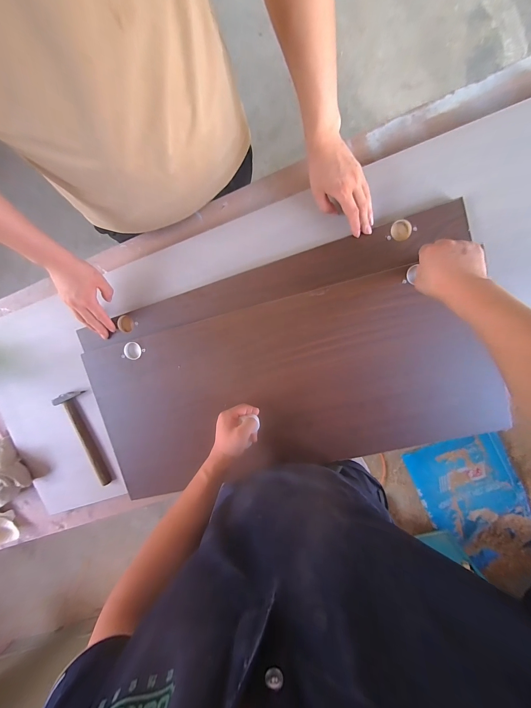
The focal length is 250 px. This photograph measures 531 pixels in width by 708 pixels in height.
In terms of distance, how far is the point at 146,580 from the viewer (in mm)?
341

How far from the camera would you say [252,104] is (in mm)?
1177

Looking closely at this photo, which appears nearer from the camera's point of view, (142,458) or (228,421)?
(228,421)

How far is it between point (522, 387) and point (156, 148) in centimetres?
52.6

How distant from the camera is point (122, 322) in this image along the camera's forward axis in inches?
21.94

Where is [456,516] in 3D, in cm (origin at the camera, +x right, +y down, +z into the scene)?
(98.6, 83.6, 131.6)

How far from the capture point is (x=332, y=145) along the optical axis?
406 mm

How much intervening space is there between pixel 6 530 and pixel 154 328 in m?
0.669

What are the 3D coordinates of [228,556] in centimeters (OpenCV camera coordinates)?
(-3.8, 21.0, 26.4)

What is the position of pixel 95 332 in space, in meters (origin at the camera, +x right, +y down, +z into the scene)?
(-0.362, -0.046, 0.542)

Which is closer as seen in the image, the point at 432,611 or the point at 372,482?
the point at 432,611

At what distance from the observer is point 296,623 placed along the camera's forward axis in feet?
0.602

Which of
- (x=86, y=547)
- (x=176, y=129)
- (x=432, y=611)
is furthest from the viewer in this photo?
(x=86, y=547)

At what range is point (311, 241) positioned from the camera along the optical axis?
0.508 meters

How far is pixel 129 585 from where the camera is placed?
13.04 inches

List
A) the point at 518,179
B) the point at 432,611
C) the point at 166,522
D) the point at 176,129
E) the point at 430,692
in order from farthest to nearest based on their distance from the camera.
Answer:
the point at 518,179, the point at 166,522, the point at 176,129, the point at 432,611, the point at 430,692

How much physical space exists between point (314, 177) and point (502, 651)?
56.6 centimetres

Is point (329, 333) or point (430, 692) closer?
point (430, 692)

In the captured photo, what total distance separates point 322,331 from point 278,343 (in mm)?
90

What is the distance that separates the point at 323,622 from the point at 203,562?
0.139 metres

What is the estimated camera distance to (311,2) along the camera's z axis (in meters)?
0.302

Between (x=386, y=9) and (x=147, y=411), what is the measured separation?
186.0 centimetres

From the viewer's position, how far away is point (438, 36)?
102.7 centimetres
